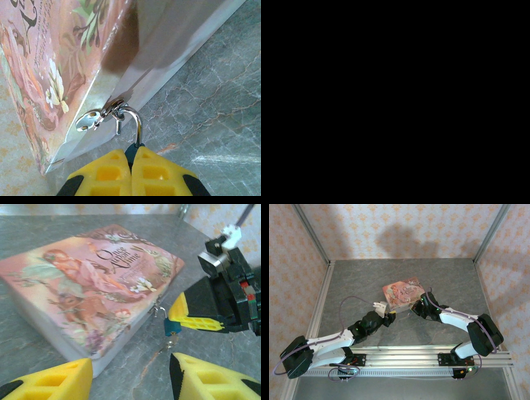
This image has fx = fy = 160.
- the shackle located at x=137, y=120 observed depth: 0.10 meters
- the spot at pixel x=242, y=22 z distance from camera: 0.09 meters
- camera range to the hasp located at x=92, y=119: 0.09 meters
- distance from camera to the spot at pixel x=201, y=89: 0.12 meters
- depth reading for the spot at pixel x=109, y=72: 0.07 meters
- estimated depth of the spot at pixel x=39, y=80: 0.11 meters
- the spot at pixel x=215, y=76 observed depth: 0.11 meters
- real distance the shackle located at x=137, y=120 to the spot at pixel x=242, y=22: 0.09 meters
